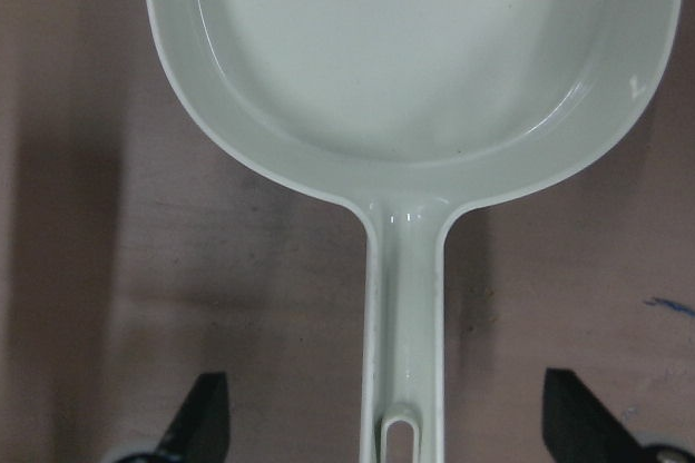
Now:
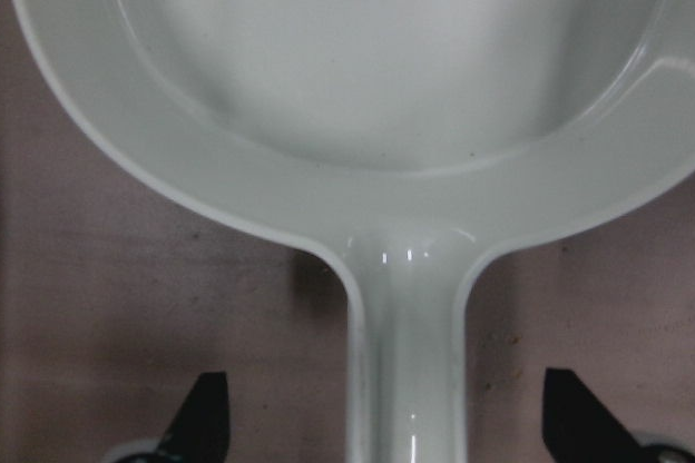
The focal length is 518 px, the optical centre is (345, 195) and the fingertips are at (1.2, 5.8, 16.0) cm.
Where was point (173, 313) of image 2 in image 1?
[235, 266]
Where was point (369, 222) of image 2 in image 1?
[383, 192]
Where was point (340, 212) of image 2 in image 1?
[362, 186]
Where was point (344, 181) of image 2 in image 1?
[365, 169]
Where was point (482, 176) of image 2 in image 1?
[465, 166]
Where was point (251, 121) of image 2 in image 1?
[298, 125]
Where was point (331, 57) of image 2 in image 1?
[357, 79]
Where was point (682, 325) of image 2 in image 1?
[620, 284]
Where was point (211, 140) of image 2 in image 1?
[270, 137]
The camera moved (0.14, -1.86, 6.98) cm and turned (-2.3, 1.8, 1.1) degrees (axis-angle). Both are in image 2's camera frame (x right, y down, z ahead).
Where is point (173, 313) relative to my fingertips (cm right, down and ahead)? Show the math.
Match in image 1: (235, 266)
Lens distortion: small
With the camera's turn undone = (235, 266) rotated by (2.3, -1.8, -1.1) degrees = (220, 248)
Parallax in y = 248 - 313 = -65 px
Pixels from centre = 248 - 195 = 53 px
Depth = (focal length * move down - pixels from centre * move ahead) / parallax = (518 * (-1.86) - 53 * 6.98) / (-65) = (-963.48 - 369.94) / (-65) = -1333.42 / (-65) = 20.5 cm
Right of the camera = (x - centre x) * depth / focal length = (173 - 345) * 20.5 / 518 = -6.8 cm
Down from the camera = (y - centre y) * depth / focal length = (313 - 195) * 20.5 / 518 = 4.7 cm
From the fingertips = (right, down, depth) - fingertips = (-6.8, 4.7, 20.5) - (1.2, 5.8, 16.0) = (-8.0, -1.1, 4.5) cm
Between the fingers? no
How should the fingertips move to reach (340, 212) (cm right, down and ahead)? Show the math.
Match in image 1: (362, 186)
Lens distortion: small
With the camera's turn undone = (362, 186) rotated by (2.3, -1.8, -1.1) degrees = (345, 165)
Parallax in y = 165 - 212 = -47 px
Pixels from centre = 165 - 195 = -30 px
Depth = (focal length * move down - pixels from centre * move ahead) / parallax = (518 * (-1.86) - (-30) * 6.98) / (-47) = (-963.48 - (-209.4)) / (-47) = -754.08 / (-47) = 16.0 cm
Right of the camera = (x - centre x) * depth / focal length = (340 - 345) * 16.0 / 518 = -0.2 cm
Down from the camera = (y - centre y) * depth / focal length = (212 - 195) * 16.0 / 518 = 0.5 cm
From the fingertips = (right, down, depth) - fingertips = (-0.2, 0.5, 16.0) - (1.2, 5.8, 16.0) = (-1.4, -5.3, 0.0) cm
Between the fingers? no
